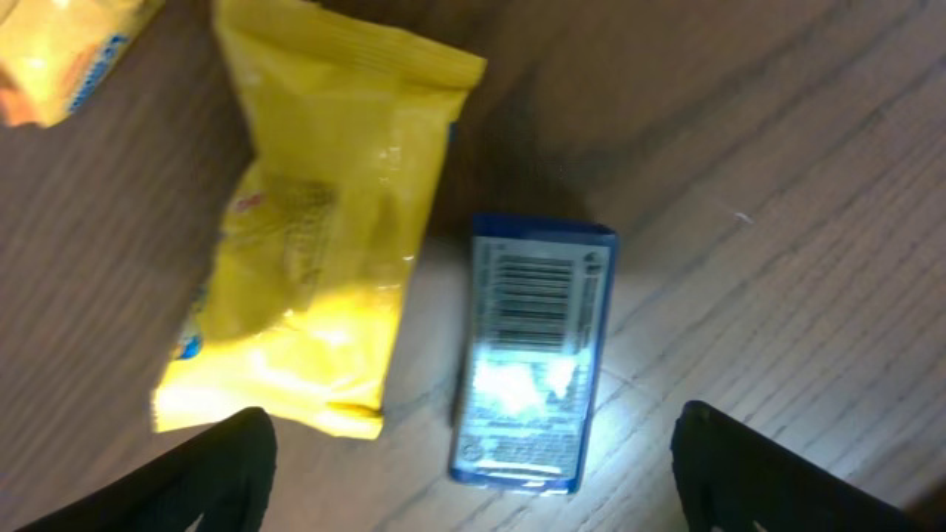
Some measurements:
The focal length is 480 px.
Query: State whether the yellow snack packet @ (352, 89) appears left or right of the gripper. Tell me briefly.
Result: The yellow snack packet @ (352, 89)? left.
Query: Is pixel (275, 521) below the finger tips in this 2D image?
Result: Yes.
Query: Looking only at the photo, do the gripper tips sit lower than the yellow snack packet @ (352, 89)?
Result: Yes.
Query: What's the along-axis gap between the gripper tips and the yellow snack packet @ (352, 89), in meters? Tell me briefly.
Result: Around 0.056m to go.
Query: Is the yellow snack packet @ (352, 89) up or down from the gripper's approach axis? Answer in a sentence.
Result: The gripper should go up.
